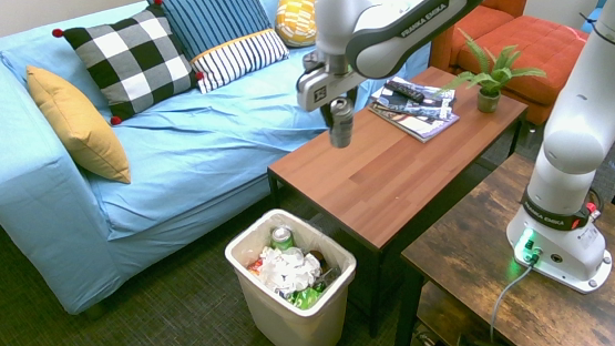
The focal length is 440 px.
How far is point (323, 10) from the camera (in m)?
0.814
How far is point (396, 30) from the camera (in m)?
0.719
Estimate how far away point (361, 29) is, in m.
0.761
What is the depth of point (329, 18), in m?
0.816
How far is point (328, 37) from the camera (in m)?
0.848
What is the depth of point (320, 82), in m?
0.901
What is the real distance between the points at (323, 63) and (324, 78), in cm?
2.9
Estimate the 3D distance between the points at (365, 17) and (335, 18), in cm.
5.7
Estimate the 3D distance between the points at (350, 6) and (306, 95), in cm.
21.0
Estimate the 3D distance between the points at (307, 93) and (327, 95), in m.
0.056
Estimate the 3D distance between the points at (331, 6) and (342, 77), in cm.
18.6
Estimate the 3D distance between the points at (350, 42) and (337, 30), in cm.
8.1
